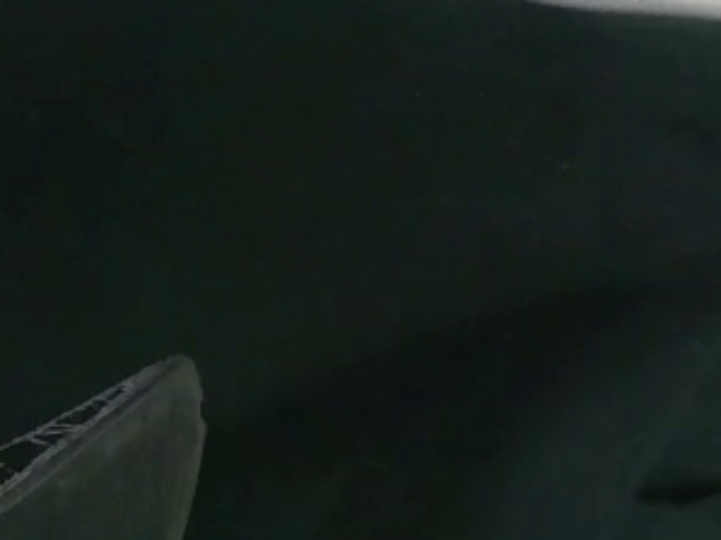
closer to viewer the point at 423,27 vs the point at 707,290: point at 423,27
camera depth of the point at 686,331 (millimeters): 227
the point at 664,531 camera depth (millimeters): 258
